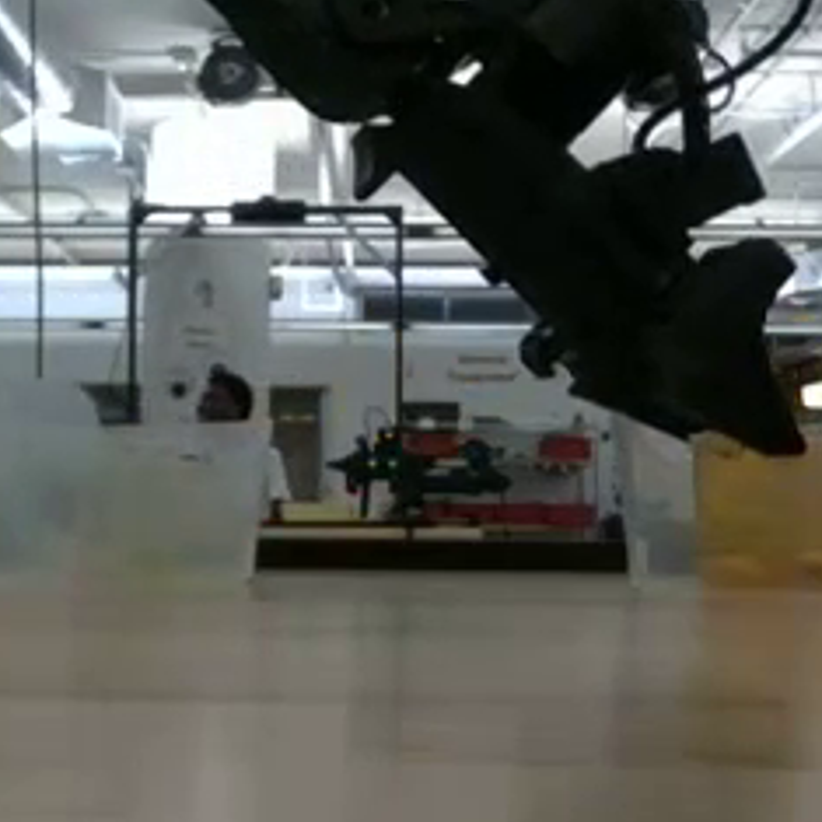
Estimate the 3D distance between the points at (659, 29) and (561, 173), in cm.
8.3
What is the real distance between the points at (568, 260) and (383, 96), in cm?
10.2
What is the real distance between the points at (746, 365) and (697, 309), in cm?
7.1
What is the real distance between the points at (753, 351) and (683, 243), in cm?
5.3
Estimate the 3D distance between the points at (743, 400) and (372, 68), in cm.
19.9
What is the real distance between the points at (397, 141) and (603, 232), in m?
0.09
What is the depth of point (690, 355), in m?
0.40
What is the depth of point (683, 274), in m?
0.42
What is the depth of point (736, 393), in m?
0.46
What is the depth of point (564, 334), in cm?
48.3
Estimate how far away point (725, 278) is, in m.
0.40
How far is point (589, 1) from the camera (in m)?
0.47
